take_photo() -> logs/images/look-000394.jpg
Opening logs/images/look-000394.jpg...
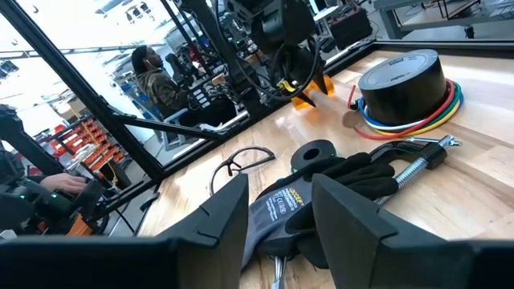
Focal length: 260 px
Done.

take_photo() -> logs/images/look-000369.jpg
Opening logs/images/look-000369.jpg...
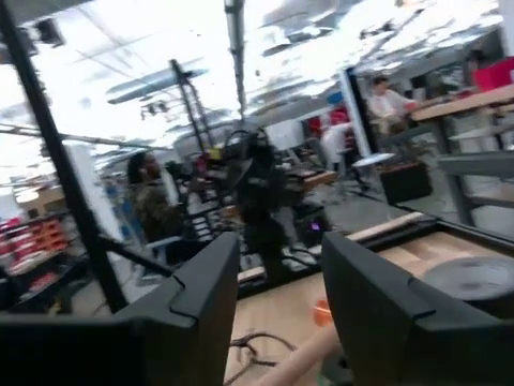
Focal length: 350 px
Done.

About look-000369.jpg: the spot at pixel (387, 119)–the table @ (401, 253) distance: 437.2 centimeters.
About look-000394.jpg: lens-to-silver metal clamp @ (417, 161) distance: 28.7 centimeters.
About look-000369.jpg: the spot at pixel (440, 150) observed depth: 209.4 centimeters.
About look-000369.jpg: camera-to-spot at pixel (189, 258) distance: 255.1 centimeters.
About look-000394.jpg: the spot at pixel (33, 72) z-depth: 375.4 centimeters.
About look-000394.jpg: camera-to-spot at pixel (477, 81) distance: 36.8 centimeters.
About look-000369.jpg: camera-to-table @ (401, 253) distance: 72.3 centimeters.
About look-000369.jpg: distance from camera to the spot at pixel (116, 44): 415.6 centimeters.
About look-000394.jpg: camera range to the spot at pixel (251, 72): 69.2 centimeters.
